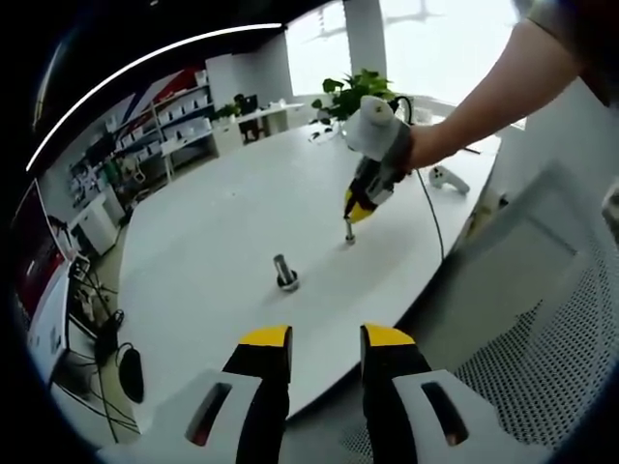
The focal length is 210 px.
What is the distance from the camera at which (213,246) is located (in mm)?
441

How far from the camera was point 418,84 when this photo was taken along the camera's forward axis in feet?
5.935

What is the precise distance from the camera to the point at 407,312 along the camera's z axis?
28.1cm

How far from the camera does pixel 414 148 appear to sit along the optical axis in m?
0.245

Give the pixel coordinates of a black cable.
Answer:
(431, 208)

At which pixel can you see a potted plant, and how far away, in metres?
(353, 92), 0.792 metres

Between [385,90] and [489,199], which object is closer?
[385,90]

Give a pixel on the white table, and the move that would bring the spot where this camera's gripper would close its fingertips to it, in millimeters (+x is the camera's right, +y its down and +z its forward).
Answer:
(203, 213), offset (-372, -121, 443)

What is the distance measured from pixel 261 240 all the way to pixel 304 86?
418.4 centimetres

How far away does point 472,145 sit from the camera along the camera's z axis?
851 millimetres

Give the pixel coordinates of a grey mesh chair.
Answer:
(542, 348)

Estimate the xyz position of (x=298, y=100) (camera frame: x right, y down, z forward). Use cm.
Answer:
(-51.0, -287.0, 364.2)

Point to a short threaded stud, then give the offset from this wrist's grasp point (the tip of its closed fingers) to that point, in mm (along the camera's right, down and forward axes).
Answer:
(349, 232), offset (54, -56, 265)

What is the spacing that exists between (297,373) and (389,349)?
0.681 ft

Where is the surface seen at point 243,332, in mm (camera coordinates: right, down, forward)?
(-124, 151, 279)

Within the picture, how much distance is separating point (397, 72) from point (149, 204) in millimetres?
2899

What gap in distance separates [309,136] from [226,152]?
2245 millimetres

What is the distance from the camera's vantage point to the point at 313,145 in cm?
90.2

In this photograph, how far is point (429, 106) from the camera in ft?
6.095

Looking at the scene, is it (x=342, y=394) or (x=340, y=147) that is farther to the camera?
(x=340, y=147)

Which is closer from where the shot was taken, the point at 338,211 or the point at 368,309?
the point at 368,309

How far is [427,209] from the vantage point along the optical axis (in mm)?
456
